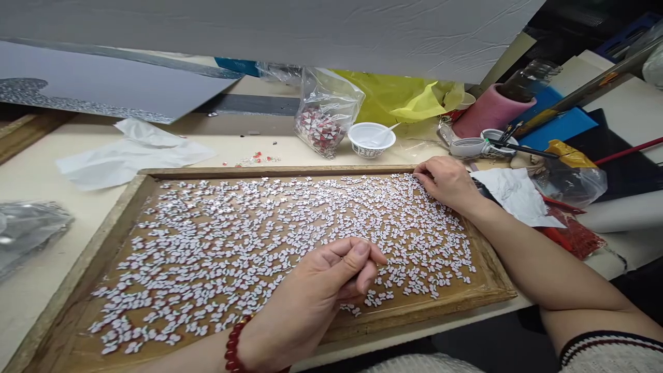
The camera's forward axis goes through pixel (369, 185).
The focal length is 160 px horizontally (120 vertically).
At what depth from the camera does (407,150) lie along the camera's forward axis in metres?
0.356

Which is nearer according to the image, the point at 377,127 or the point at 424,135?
the point at 377,127

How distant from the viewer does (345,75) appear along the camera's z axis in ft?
1.056

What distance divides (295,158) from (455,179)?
27.0 centimetres

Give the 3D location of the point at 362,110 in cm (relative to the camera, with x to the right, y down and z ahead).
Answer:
(-1.4, -20.6, 33.8)

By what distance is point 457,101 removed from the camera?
33.4cm

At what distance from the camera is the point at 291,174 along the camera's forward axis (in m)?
0.262

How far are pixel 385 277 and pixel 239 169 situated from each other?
293 mm

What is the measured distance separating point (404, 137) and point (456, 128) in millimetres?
156

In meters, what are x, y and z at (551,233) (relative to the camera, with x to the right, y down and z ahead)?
(0.300, 0.104, 0.270)

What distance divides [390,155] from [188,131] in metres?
0.378

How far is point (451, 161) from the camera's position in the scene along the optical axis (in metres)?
0.262

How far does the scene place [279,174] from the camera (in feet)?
0.849

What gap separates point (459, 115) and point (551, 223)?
0.348 m

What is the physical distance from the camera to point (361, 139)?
0.319 m

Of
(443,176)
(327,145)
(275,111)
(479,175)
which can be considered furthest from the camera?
(275,111)

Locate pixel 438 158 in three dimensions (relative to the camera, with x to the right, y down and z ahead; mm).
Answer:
(115, -59, 272)

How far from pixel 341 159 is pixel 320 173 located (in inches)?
2.50

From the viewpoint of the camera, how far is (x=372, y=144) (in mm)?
338

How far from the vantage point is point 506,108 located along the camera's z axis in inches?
12.66

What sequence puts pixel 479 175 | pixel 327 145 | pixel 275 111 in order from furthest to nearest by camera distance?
pixel 275 111 → pixel 479 175 → pixel 327 145

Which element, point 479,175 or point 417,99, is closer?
point 417,99

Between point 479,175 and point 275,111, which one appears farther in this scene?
point 275,111
